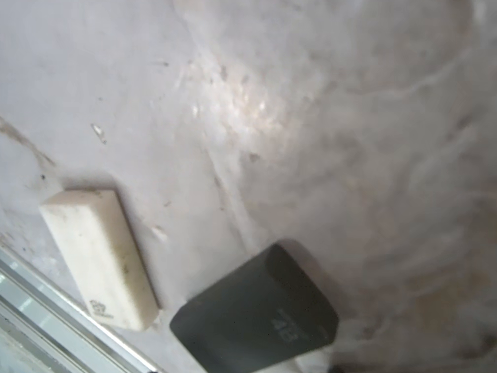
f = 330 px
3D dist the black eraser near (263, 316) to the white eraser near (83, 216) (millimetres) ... 56
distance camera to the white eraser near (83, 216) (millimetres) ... 94
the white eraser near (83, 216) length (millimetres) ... 46
